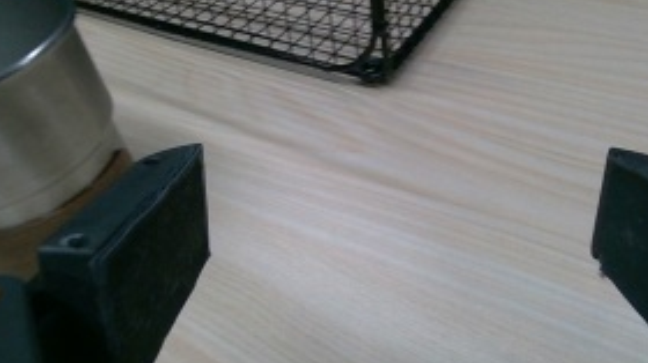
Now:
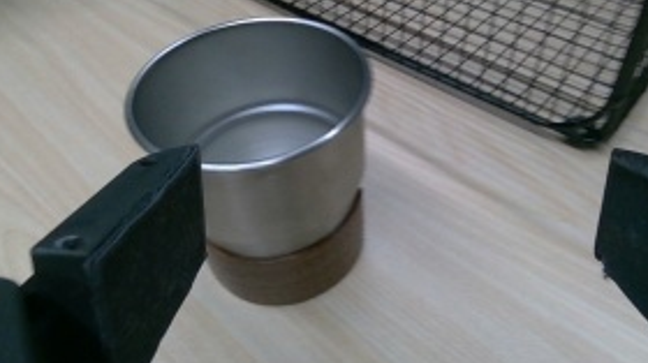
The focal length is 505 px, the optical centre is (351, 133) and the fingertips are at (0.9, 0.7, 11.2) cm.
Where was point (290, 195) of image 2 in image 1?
[15, 134]
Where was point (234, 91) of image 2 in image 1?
out of view
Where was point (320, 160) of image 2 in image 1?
[26, 90]
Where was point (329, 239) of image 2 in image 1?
[85, 192]
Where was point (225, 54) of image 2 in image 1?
out of view
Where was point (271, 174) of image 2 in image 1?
out of view
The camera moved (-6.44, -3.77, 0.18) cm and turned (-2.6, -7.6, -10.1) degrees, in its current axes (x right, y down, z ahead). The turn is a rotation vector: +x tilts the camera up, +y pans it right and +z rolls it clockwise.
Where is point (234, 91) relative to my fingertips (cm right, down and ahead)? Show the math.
Same point in image 1: out of view, so can't triangulate
Depth ≈ 20.5 cm
Right of the camera = (x - centre x) * depth / focal length = (234 - 351) * 20.5 / 505 = -4.7 cm
Down from the camera = (y - centre y) * depth / focal length = (91 - 133) * 20.5 / 505 = -1.7 cm
Offset = (right, down, depth) - fingertips = (-4.7, -1.7, 20.5) - (0.9, 0.7, 11.2) = (-5.6, -2.4, 9.3) cm
Between the fingers? no
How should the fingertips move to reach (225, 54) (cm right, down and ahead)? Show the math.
Same point in image 1: out of view, so can't triangulate
Depth ≈ 19.5 cm
Right of the camera = (x - centre x) * depth / focal length = (225 - 351) * 19.5 / 505 = -4.9 cm
Down from the camera = (y - centre y) * depth / focal length = (54 - 133) * 19.5 / 505 = -3.1 cm
Offset = (right, down, depth) - fingertips = (-4.9, -3.1, 19.5) - (0.9, 0.7, 11.2) = (-5.8, -3.8, 8.3) cm
Between the fingers? no
